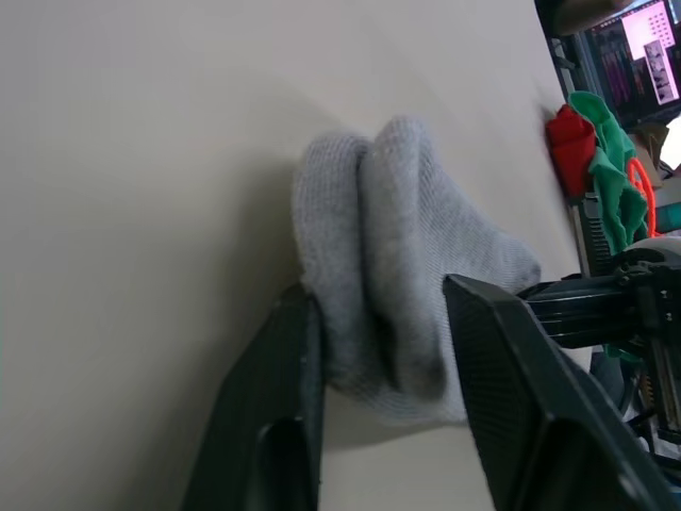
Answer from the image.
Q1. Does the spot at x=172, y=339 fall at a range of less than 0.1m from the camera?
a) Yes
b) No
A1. a

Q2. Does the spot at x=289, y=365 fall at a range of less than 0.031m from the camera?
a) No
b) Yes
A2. a

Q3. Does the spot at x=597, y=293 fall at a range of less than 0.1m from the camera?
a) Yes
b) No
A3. b

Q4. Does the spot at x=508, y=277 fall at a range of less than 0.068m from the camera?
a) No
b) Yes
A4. a

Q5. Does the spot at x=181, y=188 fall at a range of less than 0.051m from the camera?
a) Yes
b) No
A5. b

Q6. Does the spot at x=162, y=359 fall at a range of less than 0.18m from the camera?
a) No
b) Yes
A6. b

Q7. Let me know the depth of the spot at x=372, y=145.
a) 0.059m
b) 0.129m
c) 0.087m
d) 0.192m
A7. c

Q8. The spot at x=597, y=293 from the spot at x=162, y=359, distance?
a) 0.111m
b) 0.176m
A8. b

